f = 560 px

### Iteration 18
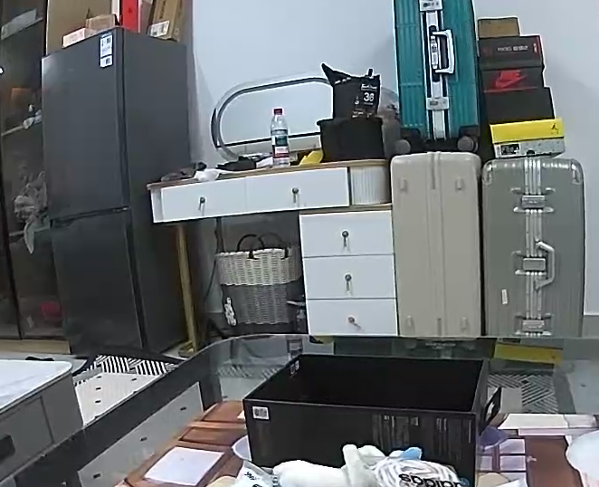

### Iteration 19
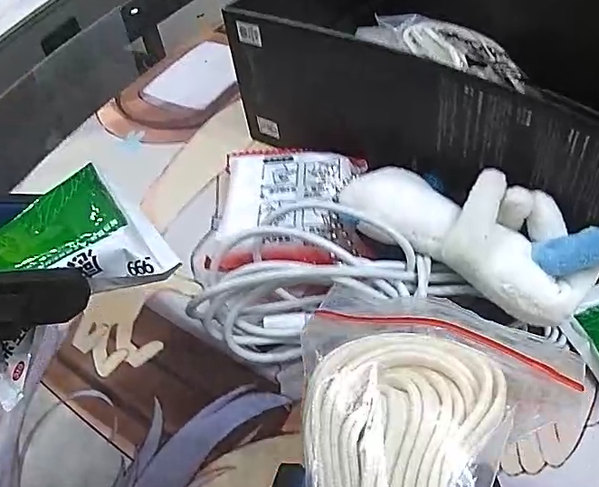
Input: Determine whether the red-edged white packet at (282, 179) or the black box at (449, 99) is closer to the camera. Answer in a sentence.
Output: Of the black box at (449, 99) and the red-edged white packet at (282, 179), the one nearer the lens is the black box.
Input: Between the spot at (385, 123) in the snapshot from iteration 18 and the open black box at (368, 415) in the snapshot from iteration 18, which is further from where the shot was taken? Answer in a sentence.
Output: For the open black box at (368, 415) in the snapshot from iteration 18 versus the spot at (385, 123) in the snapshot from iteration 18, the deeper object is the spot at (385, 123) in the snapshot from iteration 18.
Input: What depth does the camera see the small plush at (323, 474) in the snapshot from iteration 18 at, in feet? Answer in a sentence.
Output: The z-distance from the camera to the small plush at (323, 474) in the snapshot from iteration 18 is 1.1 feet.
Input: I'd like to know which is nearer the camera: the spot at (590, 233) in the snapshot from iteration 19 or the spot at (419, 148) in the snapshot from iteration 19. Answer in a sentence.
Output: Between the spot at (419, 148) in the snapshot from iteration 19 and the spot at (590, 233) in the snapshot from iteration 19, the nearer to the camera turns out to be the spot at (590, 233) in the snapshot from iteration 19.
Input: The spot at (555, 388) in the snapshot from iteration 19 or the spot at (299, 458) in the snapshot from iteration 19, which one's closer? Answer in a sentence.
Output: In the comparison between the spot at (299, 458) in the snapshot from iteration 19 and the spot at (555, 388) in the snapshot from iteration 19, the closer to the camera is the spot at (555, 388) in the snapshot from iteration 19.
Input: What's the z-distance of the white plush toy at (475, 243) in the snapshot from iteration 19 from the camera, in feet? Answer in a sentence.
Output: The z-distance from the camera to the white plush toy at (475, 243) in the snapshot from iteration 19 is 0.5 feet.
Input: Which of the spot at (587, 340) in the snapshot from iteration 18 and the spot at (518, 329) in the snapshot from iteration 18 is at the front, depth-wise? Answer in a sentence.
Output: In the depth comparison of the spot at (587, 340) in the snapshot from iteration 18 and the spot at (518, 329) in the snapshot from iteration 18, the closer one is the spot at (587, 340) in the snapshot from iteration 18.
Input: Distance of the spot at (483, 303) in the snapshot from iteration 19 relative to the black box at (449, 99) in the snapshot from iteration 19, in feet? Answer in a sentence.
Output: The black box at (449, 99) in the snapshot from iteration 19 and the spot at (483, 303) in the snapshot from iteration 19 are 0.2 feet apart.
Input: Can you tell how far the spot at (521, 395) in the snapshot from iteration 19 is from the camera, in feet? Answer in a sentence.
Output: The spot at (521, 395) in the snapshot from iteration 19 is at a depth of 0.4 feet.
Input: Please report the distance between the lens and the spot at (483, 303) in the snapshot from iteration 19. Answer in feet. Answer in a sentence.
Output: From the lens, the spot at (483, 303) in the snapshot from iteration 19 is about 0.6 feet away.
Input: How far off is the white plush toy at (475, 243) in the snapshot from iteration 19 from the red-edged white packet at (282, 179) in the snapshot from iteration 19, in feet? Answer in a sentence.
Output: The direct distance between the red-edged white packet at (282, 179) in the snapshot from iteration 19 and the white plush toy at (475, 243) in the snapshot from iteration 19 works out to 0.3 feet.
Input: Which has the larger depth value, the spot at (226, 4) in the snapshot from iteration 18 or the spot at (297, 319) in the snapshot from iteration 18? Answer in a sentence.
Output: Seen from the camera, of the spot at (226, 4) in the snapshot from iteration 18 and the spot at (297, 319) in the snapshot from iteration 18 the further one is the spot at (226, 4) in the snapshot from iteration 18.
